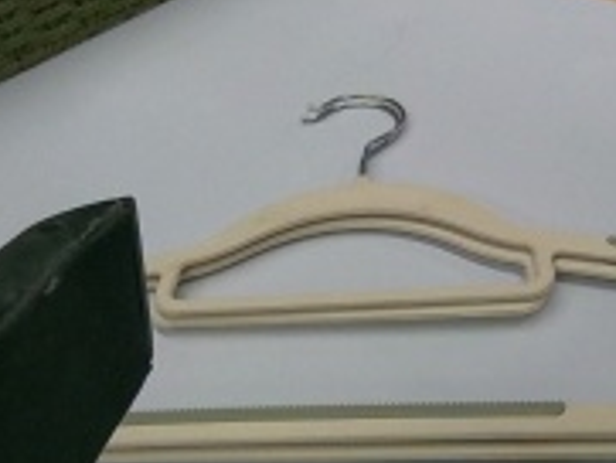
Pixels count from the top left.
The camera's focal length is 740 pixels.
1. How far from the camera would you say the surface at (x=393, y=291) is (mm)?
About 286 mm
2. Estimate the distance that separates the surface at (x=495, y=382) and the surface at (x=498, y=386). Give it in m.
About 0.002 m
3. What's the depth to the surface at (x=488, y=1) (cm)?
About 45.6 cm
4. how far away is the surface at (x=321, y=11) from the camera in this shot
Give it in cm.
About 48.2 cm
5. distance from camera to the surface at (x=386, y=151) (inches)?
About 14.2 in
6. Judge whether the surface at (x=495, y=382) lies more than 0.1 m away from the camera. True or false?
True
